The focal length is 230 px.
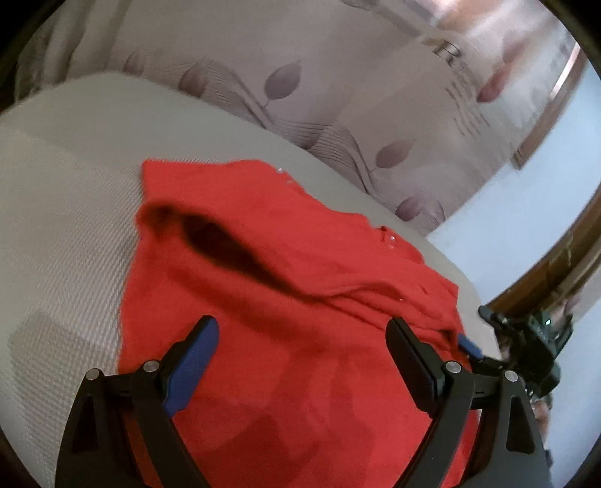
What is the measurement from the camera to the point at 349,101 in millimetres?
329

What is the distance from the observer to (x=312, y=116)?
368 mm

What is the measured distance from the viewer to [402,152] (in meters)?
0.374

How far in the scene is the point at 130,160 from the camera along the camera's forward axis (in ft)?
0.644

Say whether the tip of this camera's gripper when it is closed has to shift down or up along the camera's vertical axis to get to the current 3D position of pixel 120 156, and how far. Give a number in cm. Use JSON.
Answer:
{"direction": "up", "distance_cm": 14.6}

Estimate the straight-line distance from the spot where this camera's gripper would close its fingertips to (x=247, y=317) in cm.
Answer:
4.5

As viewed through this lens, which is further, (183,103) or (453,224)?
(453,224)

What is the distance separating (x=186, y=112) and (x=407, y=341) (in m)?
0.439

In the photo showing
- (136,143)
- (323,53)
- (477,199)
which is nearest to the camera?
(136,143)

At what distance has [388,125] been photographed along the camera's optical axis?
333mm

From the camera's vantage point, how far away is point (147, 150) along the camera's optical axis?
0.219 metres

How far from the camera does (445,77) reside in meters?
0.229

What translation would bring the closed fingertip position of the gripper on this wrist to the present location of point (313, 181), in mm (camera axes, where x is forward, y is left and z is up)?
(245, -19, 154)

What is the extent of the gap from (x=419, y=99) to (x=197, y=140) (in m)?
0.349

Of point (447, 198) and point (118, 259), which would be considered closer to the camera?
point (118, 259)

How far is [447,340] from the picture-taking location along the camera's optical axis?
27.1 cm

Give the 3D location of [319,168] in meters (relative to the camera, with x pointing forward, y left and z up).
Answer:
(0.422, -0.032, 0.161)

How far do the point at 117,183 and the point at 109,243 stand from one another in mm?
76

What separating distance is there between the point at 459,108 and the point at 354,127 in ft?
0.677

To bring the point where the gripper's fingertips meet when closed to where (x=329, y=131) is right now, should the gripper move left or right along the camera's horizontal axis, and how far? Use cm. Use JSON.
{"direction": "right", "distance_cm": 4.9}

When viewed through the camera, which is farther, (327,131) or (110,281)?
(327,131)

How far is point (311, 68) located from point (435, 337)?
18.04 inches

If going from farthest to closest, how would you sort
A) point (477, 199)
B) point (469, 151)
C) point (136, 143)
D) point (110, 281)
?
point (477, 199)
point (469, 151)
point (136, 143)
point (110, 281)

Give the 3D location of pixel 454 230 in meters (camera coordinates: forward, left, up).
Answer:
(0.513, -0.398, 0.059)

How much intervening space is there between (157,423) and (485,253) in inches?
31.37

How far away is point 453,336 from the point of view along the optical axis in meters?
0.269

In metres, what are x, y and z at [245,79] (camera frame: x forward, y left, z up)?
(0.318, 0.100, 0.306)
